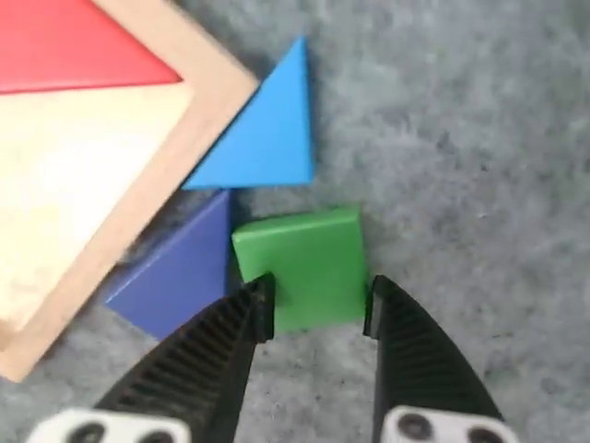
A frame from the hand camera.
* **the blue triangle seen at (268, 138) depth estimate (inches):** 4.0
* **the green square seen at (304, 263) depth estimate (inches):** 4.6
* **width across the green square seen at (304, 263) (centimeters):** 3.4
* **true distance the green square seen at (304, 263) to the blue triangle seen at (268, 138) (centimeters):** 3.6
